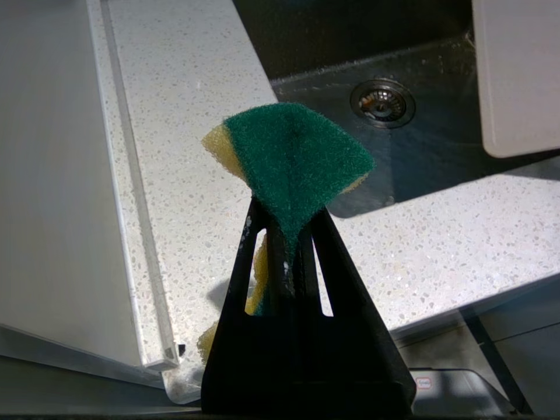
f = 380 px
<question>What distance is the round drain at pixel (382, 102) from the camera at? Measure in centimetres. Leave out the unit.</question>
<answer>69.1</answer>
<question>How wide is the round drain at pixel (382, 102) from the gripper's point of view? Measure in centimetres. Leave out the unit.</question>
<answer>11.8</answer>
